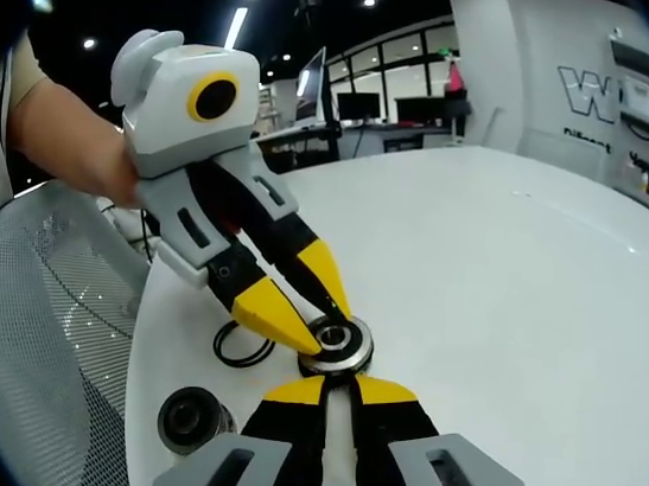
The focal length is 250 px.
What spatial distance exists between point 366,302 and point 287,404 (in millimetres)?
111

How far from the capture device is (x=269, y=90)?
4008mm

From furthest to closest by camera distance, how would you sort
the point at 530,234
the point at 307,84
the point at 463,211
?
the point at 307,84
the point at 463,211
the point at 530,234

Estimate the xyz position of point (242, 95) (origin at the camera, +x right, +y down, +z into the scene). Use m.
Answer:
(-0.040, -0.070, 0.100)

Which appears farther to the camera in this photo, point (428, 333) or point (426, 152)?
point (426, 152)

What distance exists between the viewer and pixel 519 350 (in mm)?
113

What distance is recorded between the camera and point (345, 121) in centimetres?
229.4

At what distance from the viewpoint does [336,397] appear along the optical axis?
115 mm

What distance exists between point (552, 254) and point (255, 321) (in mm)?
291

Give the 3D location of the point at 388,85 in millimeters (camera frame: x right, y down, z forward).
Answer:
(944, -2436, 3226)

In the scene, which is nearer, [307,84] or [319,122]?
[319,122]

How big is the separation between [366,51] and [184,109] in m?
4.462

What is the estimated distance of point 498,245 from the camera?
0.717 feet

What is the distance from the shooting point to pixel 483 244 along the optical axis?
0.225 m

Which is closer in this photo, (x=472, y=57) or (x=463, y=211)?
(x=463, y=211)

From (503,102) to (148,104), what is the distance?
2.301 metres

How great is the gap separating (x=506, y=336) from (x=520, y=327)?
0.016m

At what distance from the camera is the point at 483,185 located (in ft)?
1.294

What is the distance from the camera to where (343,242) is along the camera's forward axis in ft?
0.857

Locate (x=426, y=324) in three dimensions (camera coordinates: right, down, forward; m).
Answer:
(0.067, 0.054, 0.151)

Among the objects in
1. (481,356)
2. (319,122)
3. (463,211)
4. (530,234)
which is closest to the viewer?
(481,356)

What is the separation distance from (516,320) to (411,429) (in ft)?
0.439

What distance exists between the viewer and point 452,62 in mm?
1677
